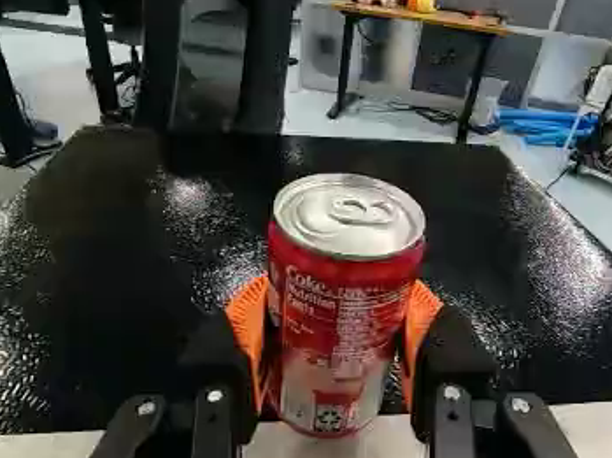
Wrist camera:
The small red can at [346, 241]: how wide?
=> Approx. 4.9 centimeters.
